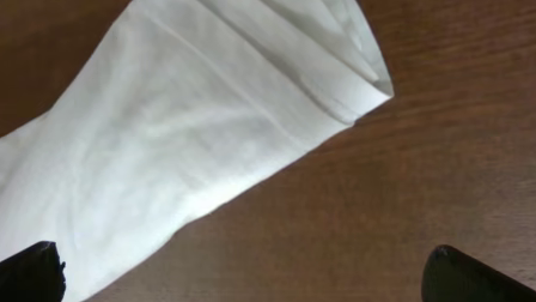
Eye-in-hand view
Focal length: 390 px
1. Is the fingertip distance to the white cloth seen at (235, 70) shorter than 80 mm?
no
